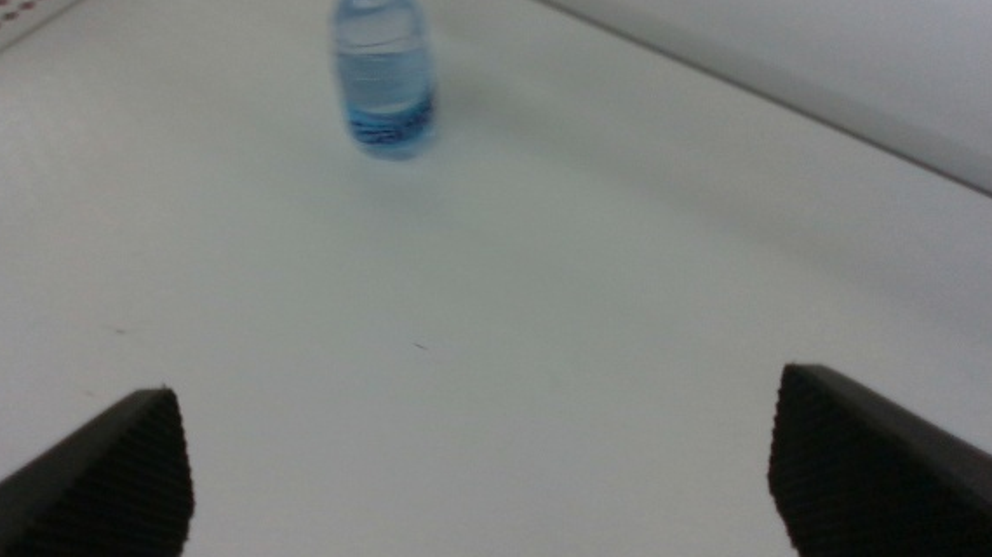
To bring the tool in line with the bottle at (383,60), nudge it left.
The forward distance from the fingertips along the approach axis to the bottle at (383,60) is 404 millimeters.
